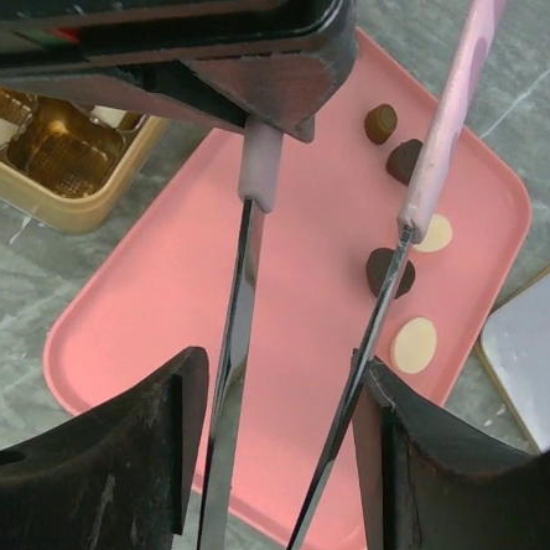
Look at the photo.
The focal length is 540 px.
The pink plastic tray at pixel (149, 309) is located 17 centimetres from the end effector's fingertips.
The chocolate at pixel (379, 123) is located 26 centimetres from the end effector's fingertips.
